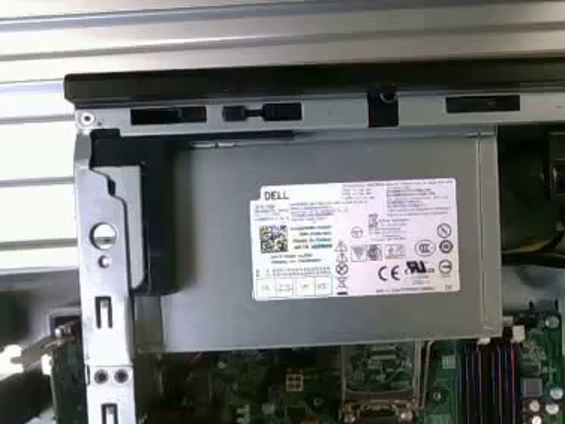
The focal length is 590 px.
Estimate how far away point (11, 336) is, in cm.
36.7
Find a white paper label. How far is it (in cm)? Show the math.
Position in the image: (355, 240)
Edge pixels: (250, 244), (458, 234)
Size in the image = sqrt((458 - 250)**2 + (244 - 234)**2) = 208 px
True size ~ 7.8 cm
Distance = focal length * true size / size in the image = 590 * 7.8 / 208 = 22.1 cm
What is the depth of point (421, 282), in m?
0.223
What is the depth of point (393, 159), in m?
0.221
